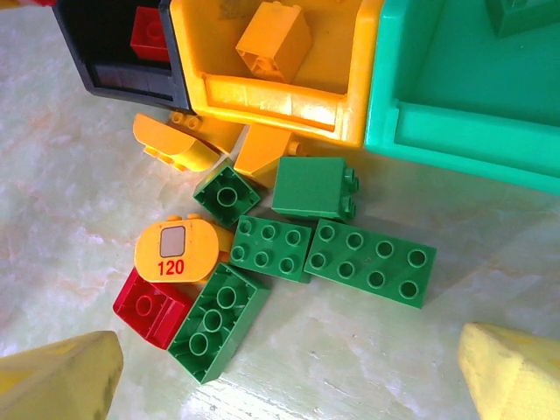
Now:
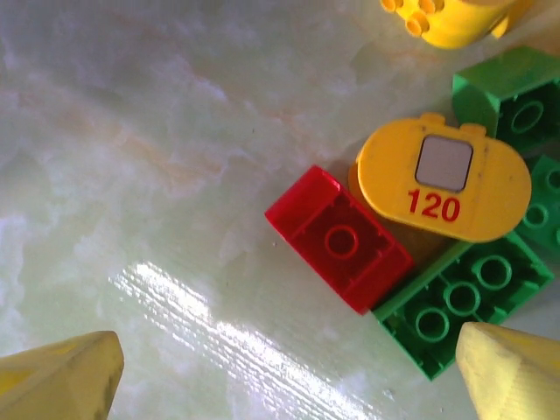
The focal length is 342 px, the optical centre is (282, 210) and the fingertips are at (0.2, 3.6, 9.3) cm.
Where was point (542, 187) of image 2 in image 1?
[237, 234]
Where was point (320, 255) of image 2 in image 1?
[134, 318]
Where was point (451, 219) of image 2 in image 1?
[180, 271]
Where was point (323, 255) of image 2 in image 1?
[136, 317]
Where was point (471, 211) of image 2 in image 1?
[189, 263]
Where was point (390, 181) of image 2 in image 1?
[149, 261]
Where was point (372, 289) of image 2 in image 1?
[164, 330]
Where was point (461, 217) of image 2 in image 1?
[185, 269]
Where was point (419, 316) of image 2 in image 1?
[190, 340]
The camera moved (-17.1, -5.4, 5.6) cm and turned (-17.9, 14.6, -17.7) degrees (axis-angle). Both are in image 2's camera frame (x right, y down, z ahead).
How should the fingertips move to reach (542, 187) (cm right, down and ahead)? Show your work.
Same point in image 1: (237, 234)
Lens distortion: small
Without the rotation = (237, 234) rotated by (17.9, -14.6, 17.7) degrees = (152, 93)
Shift in x = 152 − 542 = -390 px
Pixels from centre = 152 − 282 = -130 px
Depth = (focal length × move right − pixels from centre × move ahead) / shift = (342 × (-17.1) − (-130) × 5.6) / (-390) = (-5848.2 − (-728)) / (-390) = -5120.2 / (-390) = 13.1 cm
Right of the camera = (x − centre x) × depth / focal length = (542 − 282) × 13.1 / 342 = 10.0 cm
Down from the camera = (y − centre y) × depth / focal length = (187 − 210) × 13.1 / 342 = -0.9 cm
Offset = (right, down, depth) − fingertips = (10.0, -0.9, 13.1) − (0.2, 3.6, 9.3) = (9.8, -4.5, 3.8) cm
Is that point where the fingertips would close? no
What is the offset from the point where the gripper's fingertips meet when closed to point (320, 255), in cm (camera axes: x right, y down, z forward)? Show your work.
Same point in image 1: (134, 318)
Lens distortion: small
Without the rotation = (134, 318) rotated by (17.9, -14.6, 17.7) degrees = (8, 146)
Shift in x = 8 − 320 = -312 px
Pixels from centre = 8 − 282 = -274 px
Depth = (focal length × move right − pixels from centre × move ahead) / shift = (342 × (-17.1) − (-274) × 5.6) / (-312) = (-5848.2 − (-1534.4)) / (-312) = -4313.8 / (-312) = 13.8 cm
Right of the camera = (x − centre x) × depth / focal length = (320 − 282) × 13.8 / 342 = 1.5 cm
Down from the camera = (y − centre y) × depth / focal length = (255 − 210) × 13.8 / 342 = 1.8 cm
Offset = (right, down, depth) − fingertips = (1.5, 1.8, 13.8) − (0.2, 3.6, 9.3) = (1.3, -1.8, 4.5) cm
Is that point where the fingertips would close? no
